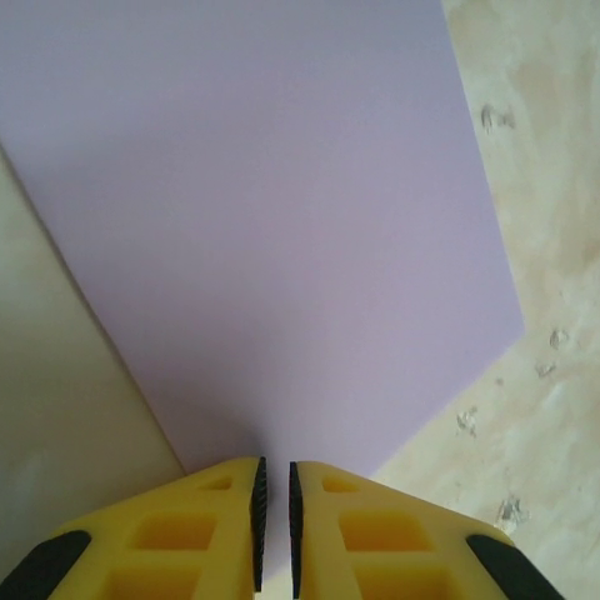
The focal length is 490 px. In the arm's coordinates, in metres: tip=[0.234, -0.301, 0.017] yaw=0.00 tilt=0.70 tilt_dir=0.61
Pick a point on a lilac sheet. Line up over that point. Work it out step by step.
Lilac sheet: at (260, 225)
Spot straight below the gripper: (268, 476)
Offset right in the image ≈ -0.003 m
Offset up in the image ≈ 0.049 m
Image right, in the arm's axes = (cos(yaw), sin(yaw)) = (cos(0.00), sin(0.00)) = (1.000, 0.000)
Image up, in the arm's axes = (-sin(yaw), cos(yaw)) = (0.000, 1.000)
Move = offset right × image right + offset up × image up = -0.003 × (1.000, 0.000) + 0.049 × (0.000, 1.000) = (-0.003, 0.049) m
Goal = tip + move = (0.234, -0.301) + (-0.003, 0.049) = (0.231, -0.252) m
Length of the move = √((-0.003)² + 0.049²) = 0.049 m
Already lined up (within 0.02 m)? 0.049 ≥ 0.02, so no
